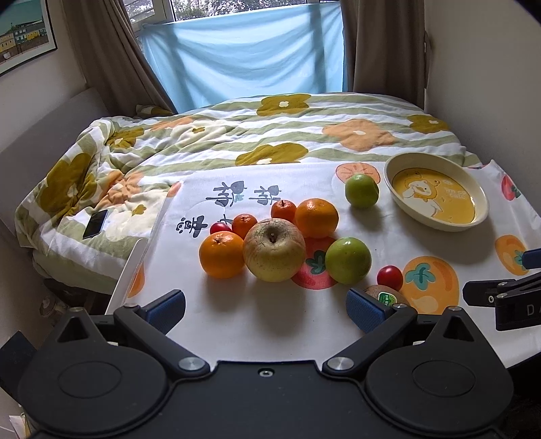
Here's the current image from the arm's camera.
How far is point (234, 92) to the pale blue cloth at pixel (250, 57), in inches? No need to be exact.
11in
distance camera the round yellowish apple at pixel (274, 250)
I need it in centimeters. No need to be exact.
26cm
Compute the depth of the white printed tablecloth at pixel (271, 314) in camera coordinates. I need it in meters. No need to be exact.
0.28m
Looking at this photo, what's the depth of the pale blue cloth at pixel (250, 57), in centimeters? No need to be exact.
133cm
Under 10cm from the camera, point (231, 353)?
nope
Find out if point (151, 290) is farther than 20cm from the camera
yep
